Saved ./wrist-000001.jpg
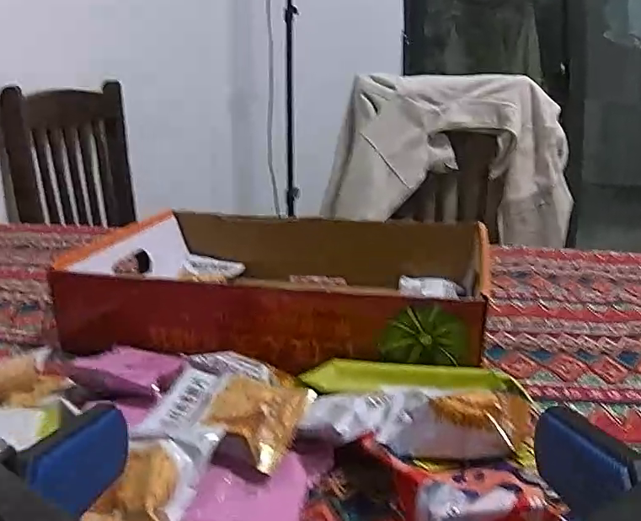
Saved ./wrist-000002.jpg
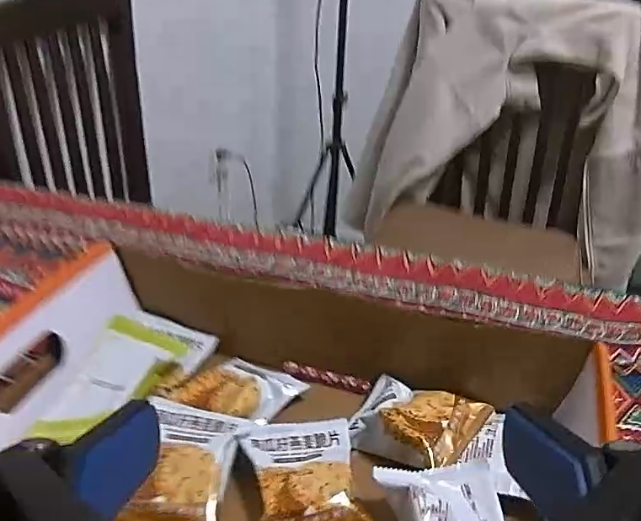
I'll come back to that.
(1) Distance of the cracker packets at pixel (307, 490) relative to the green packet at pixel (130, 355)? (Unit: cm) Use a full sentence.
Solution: The cracker packets at pixel (307, 490) lies at a distance from the green packet at pixel (130, 355) of about 14cm.
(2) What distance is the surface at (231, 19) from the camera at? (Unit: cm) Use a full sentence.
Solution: The range from the camera to the surface at (231, 19) is 152cm.
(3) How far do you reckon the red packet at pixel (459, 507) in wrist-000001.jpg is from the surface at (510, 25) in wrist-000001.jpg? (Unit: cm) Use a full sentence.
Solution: Taking depth into account, the red packet at pixel (459, 507) in wrist-000001.jpg and the surface at (510, 25) in wrist-000001.jpg are 211cm apart.
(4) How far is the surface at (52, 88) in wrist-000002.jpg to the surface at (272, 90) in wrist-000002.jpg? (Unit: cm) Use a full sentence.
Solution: The segment joining the surface at (52, 88) in wrist-000002.jpg and the surface at (272, 90) in wrist-000002.jpg has a length of 100cm.
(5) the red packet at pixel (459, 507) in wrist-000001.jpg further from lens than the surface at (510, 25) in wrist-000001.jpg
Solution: Nope.
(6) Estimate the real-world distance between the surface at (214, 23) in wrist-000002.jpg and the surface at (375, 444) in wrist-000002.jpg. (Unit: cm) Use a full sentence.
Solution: A string stretched from the surface at (214, 23) in wrist-000002.jpg to the surface at (375, 444) in wrist-000002.jpg would measure 134cm.
